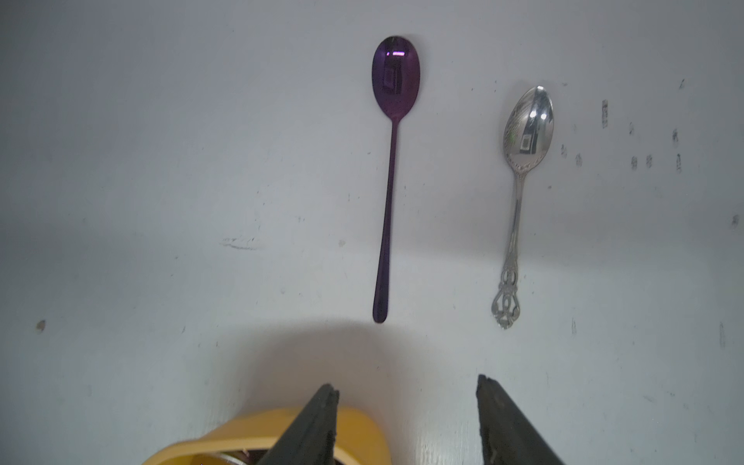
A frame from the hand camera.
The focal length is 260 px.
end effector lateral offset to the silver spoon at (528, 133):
right: 0.109m
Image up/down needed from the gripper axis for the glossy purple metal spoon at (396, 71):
up
